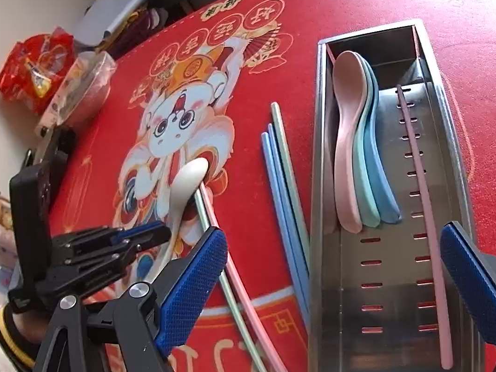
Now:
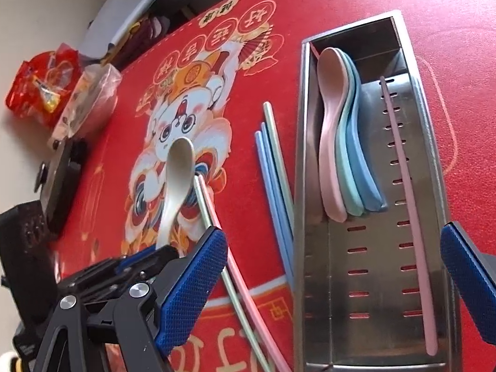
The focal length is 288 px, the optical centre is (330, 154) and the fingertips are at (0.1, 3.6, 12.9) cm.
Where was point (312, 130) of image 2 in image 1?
[327, 135]
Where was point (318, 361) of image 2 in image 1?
out of view
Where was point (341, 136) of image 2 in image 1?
[359, 142]
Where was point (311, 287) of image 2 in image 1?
[326, 300]
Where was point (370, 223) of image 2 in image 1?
[385, 235]
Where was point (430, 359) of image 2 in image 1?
out of view
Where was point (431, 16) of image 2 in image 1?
[448, 28]
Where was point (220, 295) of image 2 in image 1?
[218, 304]
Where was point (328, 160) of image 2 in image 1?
[345, 167]
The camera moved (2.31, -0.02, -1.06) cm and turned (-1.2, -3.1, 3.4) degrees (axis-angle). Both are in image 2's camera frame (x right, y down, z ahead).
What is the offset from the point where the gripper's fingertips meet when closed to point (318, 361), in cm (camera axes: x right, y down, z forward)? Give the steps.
Same point in image 1: out of view, so can't triangulate
Depth by eye ≈ 15.1 cm
Right of the camera ≈ -0.8 cm
Down from the camera ≈ 13.4 cm
From the fingertips = (right, down, depth) - fingertips = (-0.8, 13.4, 15.1) - (0.1, 3.6, 12.9) = (-0.9, 9.8, 2.2) cm
Between the fingers? no
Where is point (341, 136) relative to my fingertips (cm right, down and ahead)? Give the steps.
Same point in image 1: (359, 142)
Lens distortion: small
Corrected for the turn = (359, 142) rotated by (1.2, 3.1, -3.4) degrees = (374, 134)
Parallax in x = 374 - 341 = 33 px
Pixels from centre = 374 - 330 = 44 px
Depth = (focal length · move right - pixels from centre · move ahead) / parallax = (288 · 2.31 - 44 · (-1.06)) / 33 = (665.28 - (-46.64)) / 33 = 711.92 / 33 = 21.6 cm
Right of the camera = (x - centre x) · depth / focal length = (341 - 330) · 21.6 / 288 = 0.8 cm
Down from the camera = (y - centre y) · depth / focal length = (136 - 154) · 21.6 / 288 = -1.4 cm
From the fingertips = (right, down, depth) - fingertips = (0.8, -1.4, 21.6) - (0.1, 3.6, 12.9) = (0.7, -5.0, 8.7) cm
Between the fingers? no
